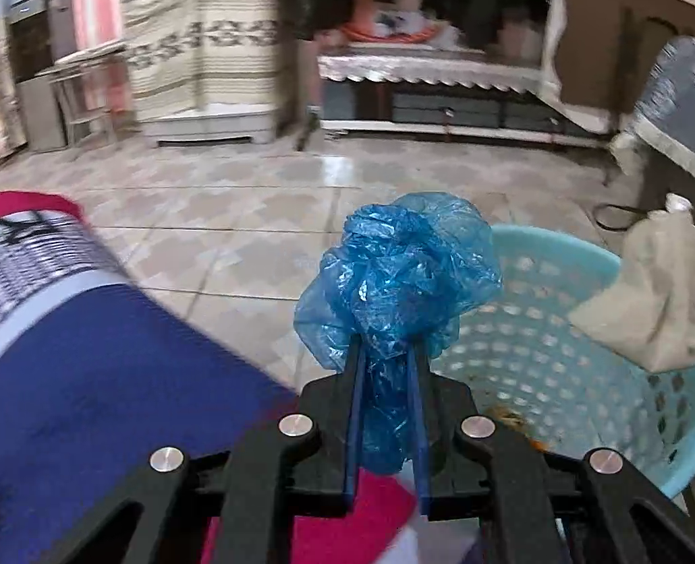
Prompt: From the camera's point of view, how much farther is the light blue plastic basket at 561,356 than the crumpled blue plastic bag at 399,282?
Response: about 24.1cm

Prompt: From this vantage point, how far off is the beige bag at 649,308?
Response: about 15.7cm

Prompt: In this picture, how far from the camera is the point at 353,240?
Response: about 13.1cm

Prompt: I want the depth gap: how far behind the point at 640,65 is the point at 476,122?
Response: about 53.2cm

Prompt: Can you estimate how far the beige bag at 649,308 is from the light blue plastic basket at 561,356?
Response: about 21.7cm

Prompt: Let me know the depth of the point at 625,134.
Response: about 62.7cm

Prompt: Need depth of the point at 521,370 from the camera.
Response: about 39.1cm

